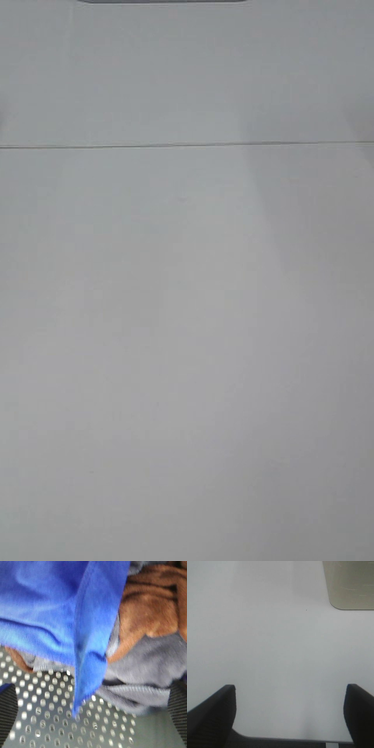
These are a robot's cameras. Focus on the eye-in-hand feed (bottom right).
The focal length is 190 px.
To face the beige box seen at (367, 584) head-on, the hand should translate 0.159 metres right and 0.051 metres up.
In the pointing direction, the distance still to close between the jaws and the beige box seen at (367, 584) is 0.300 metres.
